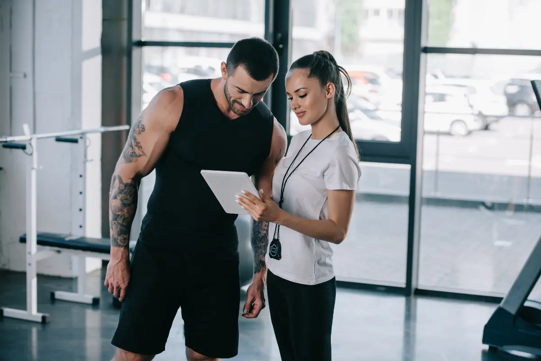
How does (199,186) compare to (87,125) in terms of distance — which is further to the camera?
(87,125)

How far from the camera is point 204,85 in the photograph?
2115mm

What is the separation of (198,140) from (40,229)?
3.02 m

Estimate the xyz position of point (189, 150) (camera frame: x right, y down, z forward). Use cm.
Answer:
(-26, -9, 207)

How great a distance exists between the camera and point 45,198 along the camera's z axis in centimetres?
464

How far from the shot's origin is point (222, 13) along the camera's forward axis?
15.4 ft

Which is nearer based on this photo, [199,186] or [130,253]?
[199,186]

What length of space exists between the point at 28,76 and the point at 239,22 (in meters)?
1.51

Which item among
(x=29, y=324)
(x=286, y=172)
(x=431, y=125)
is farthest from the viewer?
(x=431, y=125)

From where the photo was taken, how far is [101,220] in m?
4.81

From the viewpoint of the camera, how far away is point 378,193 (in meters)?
4.61

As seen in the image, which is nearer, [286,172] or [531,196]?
[286,172]

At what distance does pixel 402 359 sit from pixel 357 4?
236 cm

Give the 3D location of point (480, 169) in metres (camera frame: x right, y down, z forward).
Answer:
(1.41, -0.07, 4.39)

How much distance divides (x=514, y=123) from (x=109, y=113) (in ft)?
9.23

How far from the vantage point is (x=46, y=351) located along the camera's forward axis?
3.31 meters

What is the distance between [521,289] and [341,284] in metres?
1.47

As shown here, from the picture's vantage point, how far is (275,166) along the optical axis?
90.9 inches

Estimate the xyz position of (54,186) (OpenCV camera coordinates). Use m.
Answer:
(-1.52, 0.04, 4.61)

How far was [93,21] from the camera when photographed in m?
4.56

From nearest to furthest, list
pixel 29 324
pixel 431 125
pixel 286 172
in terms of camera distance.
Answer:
1. pixel 286 172
2. pixel 29 324
3. pixel 431 125

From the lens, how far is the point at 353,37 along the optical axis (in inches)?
175

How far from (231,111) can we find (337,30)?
2.57 metres
